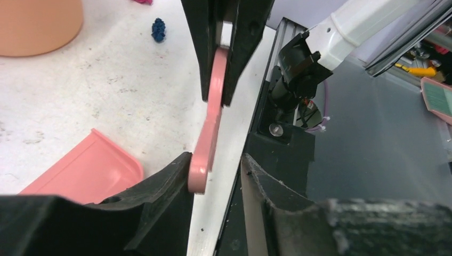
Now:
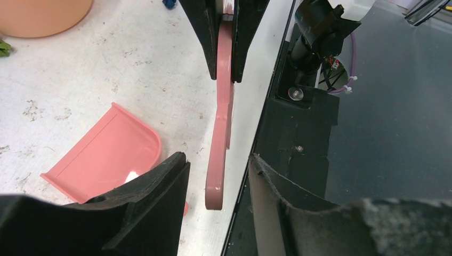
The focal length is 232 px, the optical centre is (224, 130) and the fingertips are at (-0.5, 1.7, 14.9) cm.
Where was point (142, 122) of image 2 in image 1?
[122, 151]
